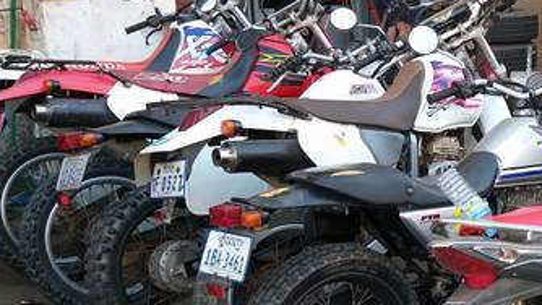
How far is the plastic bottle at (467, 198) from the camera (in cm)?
314.7
